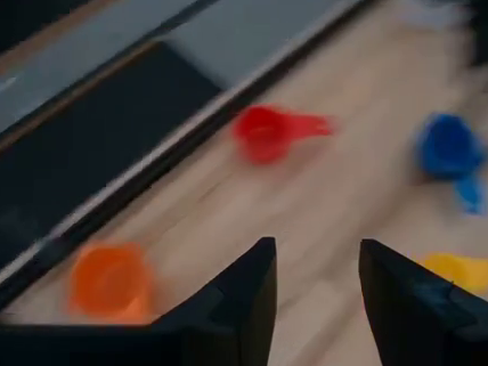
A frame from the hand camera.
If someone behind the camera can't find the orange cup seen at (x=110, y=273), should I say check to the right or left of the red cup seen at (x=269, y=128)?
left
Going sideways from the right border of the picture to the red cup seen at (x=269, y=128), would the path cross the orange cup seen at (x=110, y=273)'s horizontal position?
no
